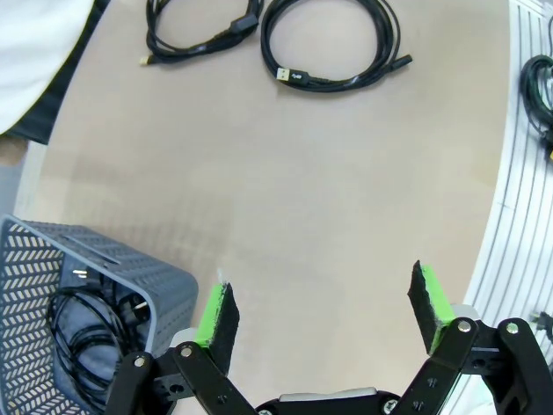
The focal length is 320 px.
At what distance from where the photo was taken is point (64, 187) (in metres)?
0.379

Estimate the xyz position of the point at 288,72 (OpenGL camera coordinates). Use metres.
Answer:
(0.013, 0.144, -0.321)

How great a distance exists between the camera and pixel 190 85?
0.362 metres

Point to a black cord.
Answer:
(538, 91)

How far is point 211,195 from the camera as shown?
1.160 ft

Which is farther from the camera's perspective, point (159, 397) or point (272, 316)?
point (272, 316)

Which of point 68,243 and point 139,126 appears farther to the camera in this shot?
point 139,126

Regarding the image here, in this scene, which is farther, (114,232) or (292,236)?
(114,232)

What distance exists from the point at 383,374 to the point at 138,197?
1.187ft

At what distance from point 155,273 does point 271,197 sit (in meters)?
0.146

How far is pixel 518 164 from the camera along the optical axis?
0.445 metres

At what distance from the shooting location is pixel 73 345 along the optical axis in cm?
35.7

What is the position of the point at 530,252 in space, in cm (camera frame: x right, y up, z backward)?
(45.6, -8.0, -44.0)

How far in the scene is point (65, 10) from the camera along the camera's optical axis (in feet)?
1.096

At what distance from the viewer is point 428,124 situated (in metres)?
0.330

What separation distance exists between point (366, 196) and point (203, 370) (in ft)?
0.934

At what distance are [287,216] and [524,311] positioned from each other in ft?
1.600

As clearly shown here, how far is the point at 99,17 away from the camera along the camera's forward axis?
0.389m
